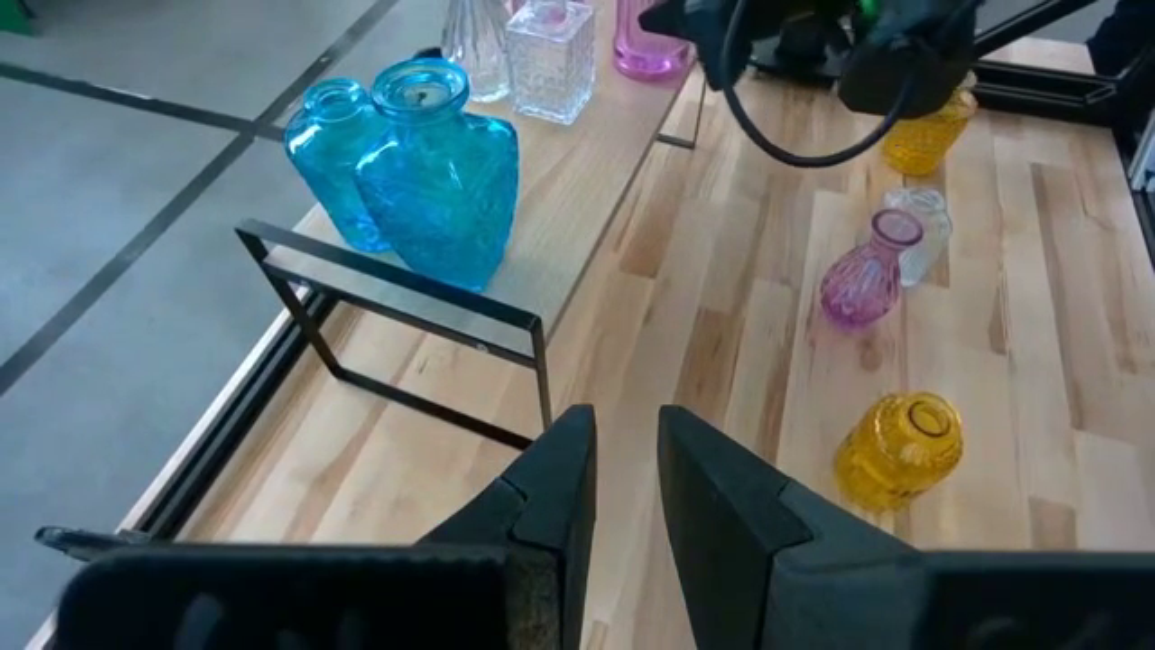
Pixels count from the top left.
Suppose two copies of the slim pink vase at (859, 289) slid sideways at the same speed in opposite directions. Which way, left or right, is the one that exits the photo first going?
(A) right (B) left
A
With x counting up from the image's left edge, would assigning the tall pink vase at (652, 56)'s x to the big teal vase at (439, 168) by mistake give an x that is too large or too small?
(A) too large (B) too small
A
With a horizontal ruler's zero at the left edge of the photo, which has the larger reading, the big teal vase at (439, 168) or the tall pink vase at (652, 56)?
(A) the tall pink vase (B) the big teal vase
A
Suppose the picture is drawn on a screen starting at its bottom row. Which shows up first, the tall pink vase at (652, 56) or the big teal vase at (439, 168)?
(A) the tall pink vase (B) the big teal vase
B
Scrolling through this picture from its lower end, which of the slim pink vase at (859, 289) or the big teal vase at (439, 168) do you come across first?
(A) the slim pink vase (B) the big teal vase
A
